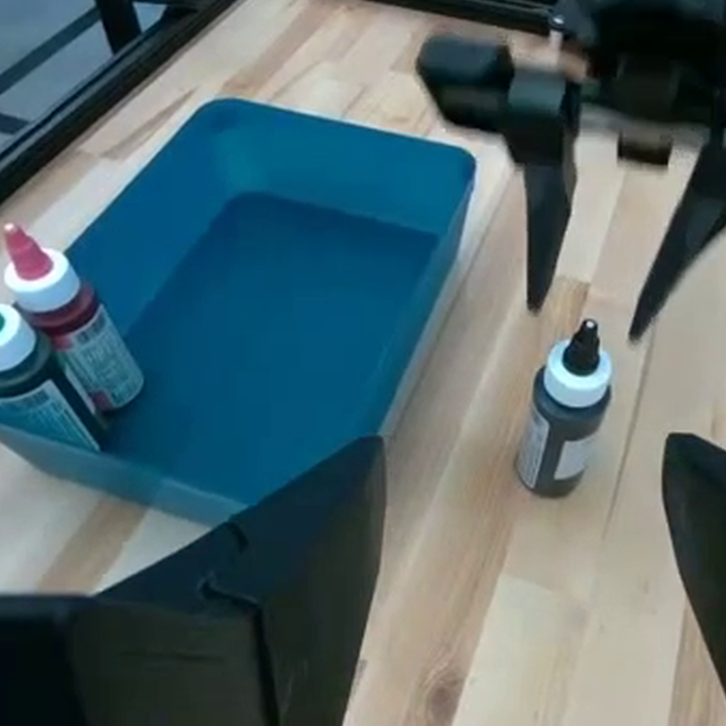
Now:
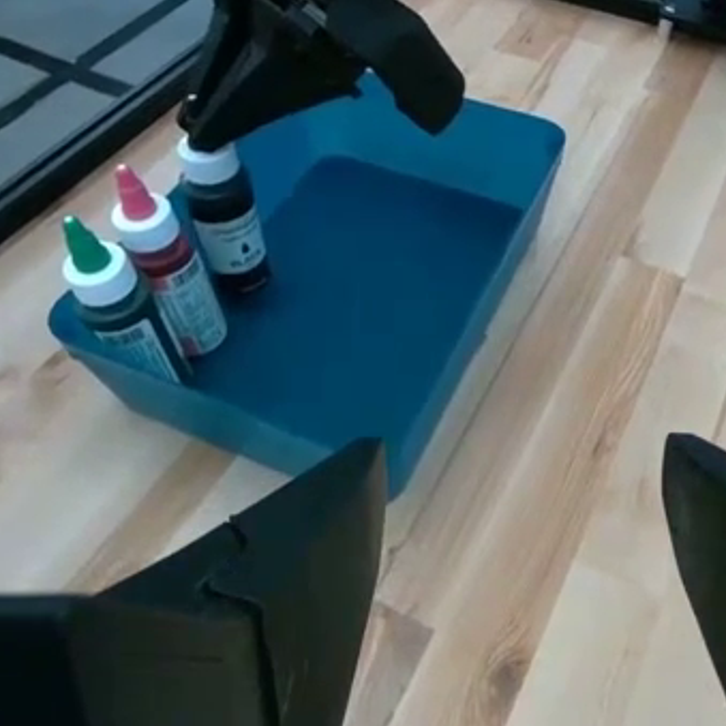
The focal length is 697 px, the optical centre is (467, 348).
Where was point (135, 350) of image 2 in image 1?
[41, 413]
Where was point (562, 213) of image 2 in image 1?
[469, 233]
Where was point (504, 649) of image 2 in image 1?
[438, 671]
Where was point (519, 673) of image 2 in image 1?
[454, 694]
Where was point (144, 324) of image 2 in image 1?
[48, 385]
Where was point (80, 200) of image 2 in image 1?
out of view
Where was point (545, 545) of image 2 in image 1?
[471, 562]
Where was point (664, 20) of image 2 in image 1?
[554, 31]
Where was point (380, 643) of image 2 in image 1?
hidden
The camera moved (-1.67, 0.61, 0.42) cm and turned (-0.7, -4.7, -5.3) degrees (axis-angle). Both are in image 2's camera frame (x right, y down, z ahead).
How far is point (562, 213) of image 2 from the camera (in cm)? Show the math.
Match in image 1: (469, 233)
Lens distortion: small
Corrected for the turn = (469, 233) rotated by (0.7, 4.7, 5.3) degrees = (537, 227)
Shift in x = 537 - 562 = -25 px
Pixels from centre = 537 - 467 = 70 px
Depth = (focal length · move right - pixels from centre · move ahead) / shift = (697 · (-1.67) - 70 · 0.42) / (-25) = (-1163.99 - 29.4) / (-25) = -1193.39 / (-25) = 47.7 cm
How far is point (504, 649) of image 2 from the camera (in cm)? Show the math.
Match in image 1: (438, 671)
Lens distortion: small
Corrected for the turn = (438, 671) rotated by (0.7, 4.7, 5.3) degrees = (466, 659)
Shift in x = 466 - 504 = -38 px
Pixels from centre = 466 - 467 = -1 px
Depth = (focal length · move right - pixels from centre · move ahead) / shift = (697 · (-1.67) - (-1) · 0.42) / (-38) = (-1163.99 - (-0.42)) / (-38) = -1163.57 / (-38) = 30.6 cm
